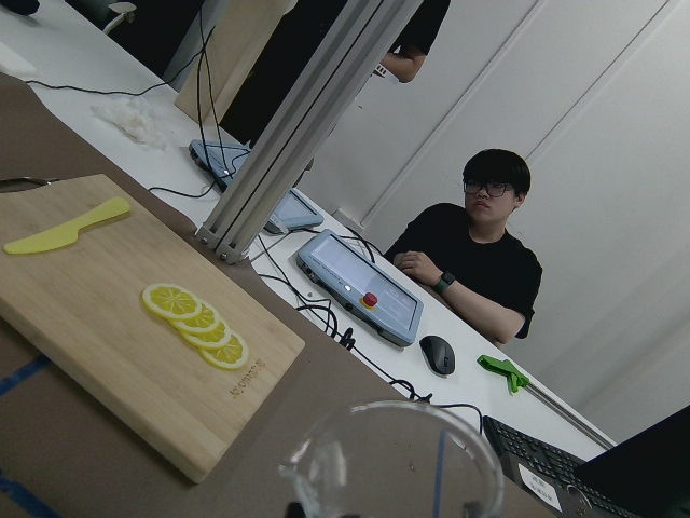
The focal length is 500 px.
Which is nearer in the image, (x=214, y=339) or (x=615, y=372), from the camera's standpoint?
(x=214, y=339)

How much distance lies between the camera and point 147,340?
1.491 feet

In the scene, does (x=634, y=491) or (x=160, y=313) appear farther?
(x=634, y=491)

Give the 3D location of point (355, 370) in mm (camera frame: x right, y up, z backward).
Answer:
(12, -149, -656)

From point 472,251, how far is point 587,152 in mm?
1113

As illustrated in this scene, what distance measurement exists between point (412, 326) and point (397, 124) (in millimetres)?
1570

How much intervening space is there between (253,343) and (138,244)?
0.17m

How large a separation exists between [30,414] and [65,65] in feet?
3.13

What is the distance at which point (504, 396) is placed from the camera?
1.14 metres

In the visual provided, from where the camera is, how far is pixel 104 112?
985 millimetres

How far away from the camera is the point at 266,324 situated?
23.04 inches

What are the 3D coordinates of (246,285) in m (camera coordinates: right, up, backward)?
(-0.128, -0.036, -0.637)

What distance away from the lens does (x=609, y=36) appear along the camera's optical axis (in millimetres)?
2109

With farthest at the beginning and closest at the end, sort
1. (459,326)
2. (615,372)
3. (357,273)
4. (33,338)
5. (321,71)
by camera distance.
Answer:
1. (615,372)
2. (459,326)
3. (357,273)
4. (321,71)
5. (33,338)

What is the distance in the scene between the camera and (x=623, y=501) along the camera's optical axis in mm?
757

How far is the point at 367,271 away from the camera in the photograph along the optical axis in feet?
3.71

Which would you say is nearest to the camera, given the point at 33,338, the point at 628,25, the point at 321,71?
the point at 33,338

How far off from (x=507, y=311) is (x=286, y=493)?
3.646 ft

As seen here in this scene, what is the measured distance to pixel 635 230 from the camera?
2.32 m

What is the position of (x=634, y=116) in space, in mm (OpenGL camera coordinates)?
(1262, 619, -2178)

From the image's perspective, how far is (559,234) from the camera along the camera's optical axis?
2396mm

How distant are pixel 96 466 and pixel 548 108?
7.638ft

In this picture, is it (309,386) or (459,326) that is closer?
(309,386)
